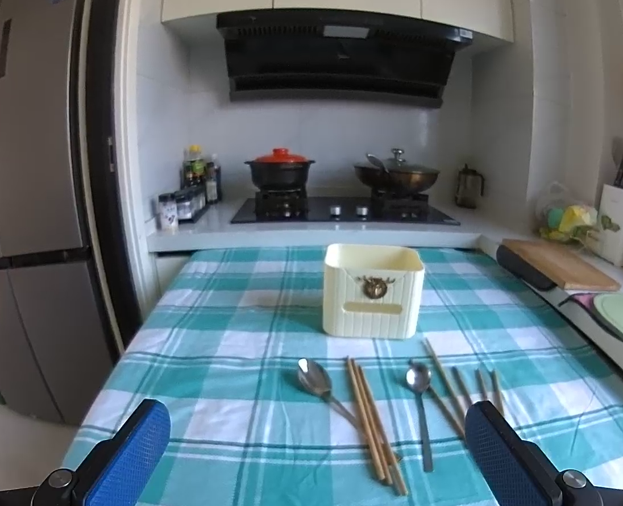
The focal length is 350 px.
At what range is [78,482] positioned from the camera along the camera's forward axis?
0.057m

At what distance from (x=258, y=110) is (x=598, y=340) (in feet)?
4.771

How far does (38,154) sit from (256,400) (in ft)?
3.313

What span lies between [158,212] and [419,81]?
1121mm

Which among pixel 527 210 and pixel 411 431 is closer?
pixel 411 431

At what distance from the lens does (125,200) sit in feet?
2.900

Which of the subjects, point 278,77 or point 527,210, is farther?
point 278,77

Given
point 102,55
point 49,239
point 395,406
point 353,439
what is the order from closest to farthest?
point 353,439
point 395,406
point 102,55
point 49,239

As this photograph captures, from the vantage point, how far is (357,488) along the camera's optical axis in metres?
0.299

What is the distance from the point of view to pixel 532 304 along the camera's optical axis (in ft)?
2.299

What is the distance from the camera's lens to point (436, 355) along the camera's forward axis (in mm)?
529

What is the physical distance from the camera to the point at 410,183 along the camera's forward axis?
1.184 meters

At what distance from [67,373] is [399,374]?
125.0cm

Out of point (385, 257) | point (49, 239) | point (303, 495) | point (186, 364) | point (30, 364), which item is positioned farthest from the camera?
point (30, 364)

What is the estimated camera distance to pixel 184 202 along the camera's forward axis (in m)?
1.095

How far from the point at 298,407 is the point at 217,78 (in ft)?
4.693

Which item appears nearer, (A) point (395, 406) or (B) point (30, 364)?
(A) point (395, 406)

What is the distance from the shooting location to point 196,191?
1.202 meters

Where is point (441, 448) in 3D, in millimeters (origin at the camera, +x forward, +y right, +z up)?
(344, 154, -224)

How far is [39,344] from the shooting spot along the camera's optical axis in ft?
3.346

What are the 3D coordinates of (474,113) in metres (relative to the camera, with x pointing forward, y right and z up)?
(1.430, 0.746, 0.673)

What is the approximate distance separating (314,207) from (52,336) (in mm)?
1102

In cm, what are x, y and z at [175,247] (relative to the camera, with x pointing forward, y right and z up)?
(100.7, -40.7, 2.5)
